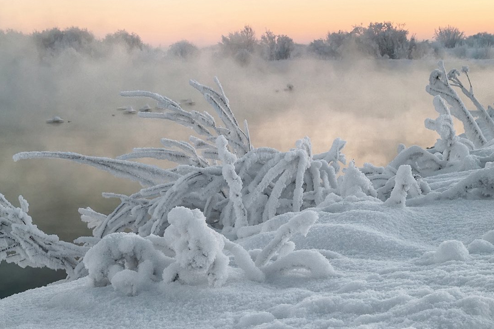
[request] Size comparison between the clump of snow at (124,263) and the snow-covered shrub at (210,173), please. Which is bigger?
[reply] snow-covered shrub
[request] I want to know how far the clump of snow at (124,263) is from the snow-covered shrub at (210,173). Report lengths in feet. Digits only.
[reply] 5
